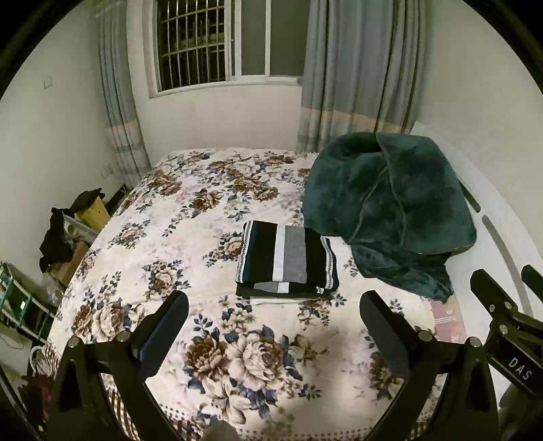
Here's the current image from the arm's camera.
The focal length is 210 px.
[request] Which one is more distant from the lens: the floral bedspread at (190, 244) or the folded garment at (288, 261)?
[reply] The floral bedspread.
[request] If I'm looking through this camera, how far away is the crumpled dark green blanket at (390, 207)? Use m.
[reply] Around 0.844 metres.
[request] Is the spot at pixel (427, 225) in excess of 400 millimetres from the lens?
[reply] Yep.
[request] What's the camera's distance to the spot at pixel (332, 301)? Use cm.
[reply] 68.7 centimetres from the camera.
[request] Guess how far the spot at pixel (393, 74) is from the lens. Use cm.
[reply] Close to 96.6 centimetres.
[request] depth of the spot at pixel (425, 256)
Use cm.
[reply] Roughly 73.5 centimetres.
